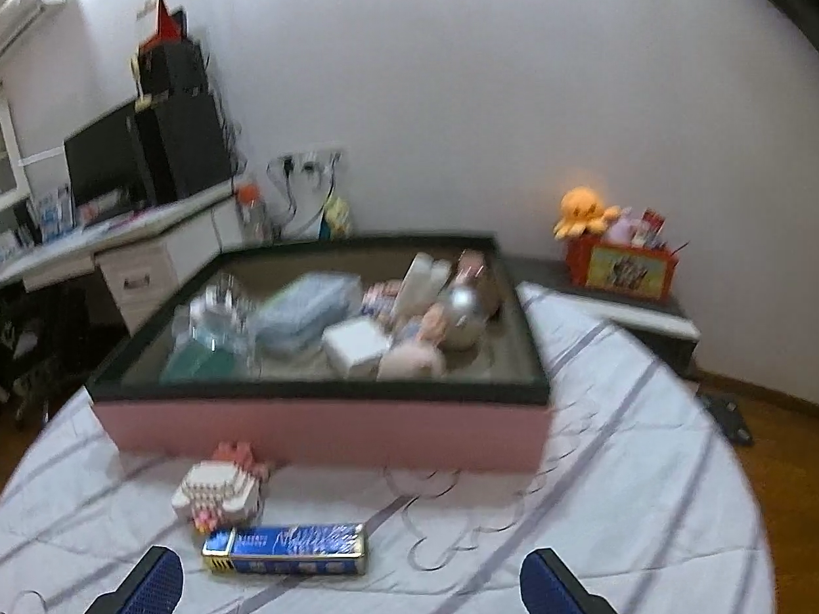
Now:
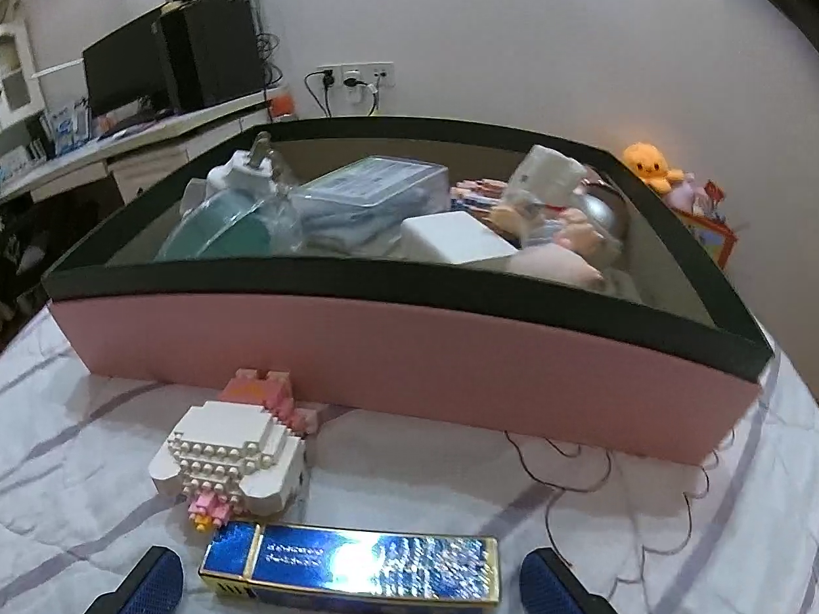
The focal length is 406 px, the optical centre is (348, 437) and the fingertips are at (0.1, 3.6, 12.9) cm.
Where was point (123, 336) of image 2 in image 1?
[142, 427]
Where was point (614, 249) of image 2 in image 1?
[473, 327]
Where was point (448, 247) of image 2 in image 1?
[350, 351]
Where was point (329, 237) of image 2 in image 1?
[275, 348]
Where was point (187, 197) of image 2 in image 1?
[176, 323]
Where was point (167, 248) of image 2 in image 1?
[168, 369]
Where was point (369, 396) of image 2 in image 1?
[298, 453]
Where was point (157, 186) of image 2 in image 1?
[154, 315]
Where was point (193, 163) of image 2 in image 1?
[177, 293]
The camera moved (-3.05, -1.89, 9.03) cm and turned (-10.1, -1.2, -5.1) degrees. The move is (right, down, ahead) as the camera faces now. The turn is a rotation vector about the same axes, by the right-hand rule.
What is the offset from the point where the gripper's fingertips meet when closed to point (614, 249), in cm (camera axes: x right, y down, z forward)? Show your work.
In image 1: (473, 327)
Lens distortion: too large to triangulate
Depth: about 15.4 cm
Right of the camera: about 13.3 cm
Down from the camera: about -9.4 cm
Offset = (right, down, depth) - fingertips = (13.3, -9.4, 15.4) - (0.1, 3.6, 12.9) = (13.2, -13.0, 2.5) cm
Would the fingertips close on that exact spot? no
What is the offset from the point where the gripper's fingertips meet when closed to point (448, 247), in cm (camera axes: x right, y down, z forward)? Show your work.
In image 1: (350, 351)
Lens distortion: too large to triangulate
Depth: about 15.7 cm
Right of the camera: about 4.3 cm
Down from the camera: about -8.2 cm
Offset = (right, down, depth) - fingertips = (4.3, -8.2, 15.7) - (0.1, 3.6, 12.9) = (4.2, -11.8, 2.8) cm
Would the fingertips close on that exact spot? no
